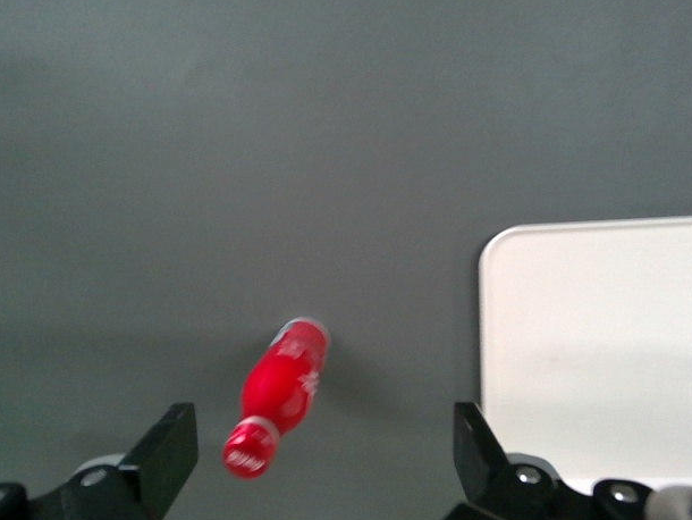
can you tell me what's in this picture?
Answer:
a small red bottle lies on a plain grey surface next to a white tray, with black gripper fingers at the bottom edge.
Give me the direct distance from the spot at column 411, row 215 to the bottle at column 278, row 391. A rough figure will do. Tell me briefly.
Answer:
About 196 mm, straight-line.
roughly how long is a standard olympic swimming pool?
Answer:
an olympic swimming pool is 50 metres long.
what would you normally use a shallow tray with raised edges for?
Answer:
it's normally used for holding or carrying things.
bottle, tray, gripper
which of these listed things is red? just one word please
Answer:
bottle
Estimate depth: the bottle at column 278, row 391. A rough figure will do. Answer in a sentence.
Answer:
That's 297 mm.
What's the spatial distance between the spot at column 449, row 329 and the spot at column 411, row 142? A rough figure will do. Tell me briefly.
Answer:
Best guess: 177 mm.
